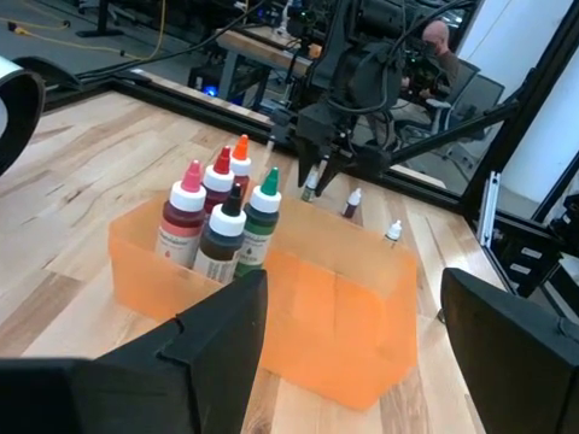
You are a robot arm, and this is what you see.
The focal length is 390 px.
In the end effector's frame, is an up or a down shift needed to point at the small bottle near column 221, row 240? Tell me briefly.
Move down.

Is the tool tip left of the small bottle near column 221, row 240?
No

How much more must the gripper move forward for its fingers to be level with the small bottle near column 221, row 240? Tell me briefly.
Close to 19.9 centimeters.

